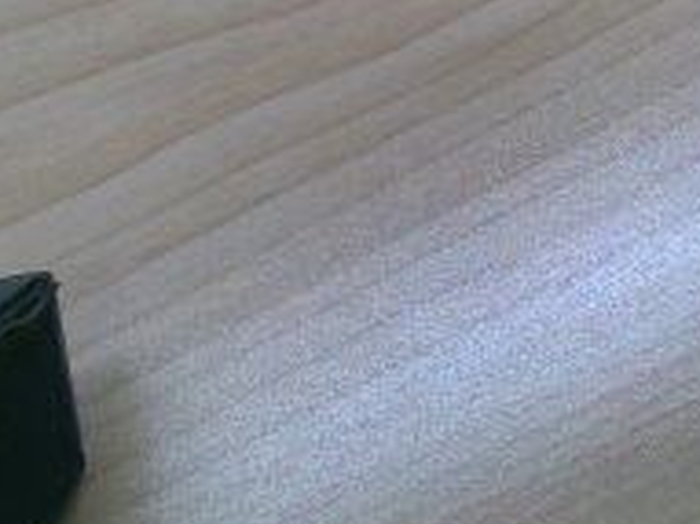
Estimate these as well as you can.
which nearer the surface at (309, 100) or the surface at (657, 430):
the surface at (657, 430)
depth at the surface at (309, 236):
10.9 cm
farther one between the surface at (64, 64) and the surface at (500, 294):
the surface at (64, 64)
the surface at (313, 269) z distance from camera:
10.7 cm
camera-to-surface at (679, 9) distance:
12.4 cm
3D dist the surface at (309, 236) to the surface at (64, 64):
4.8 cm
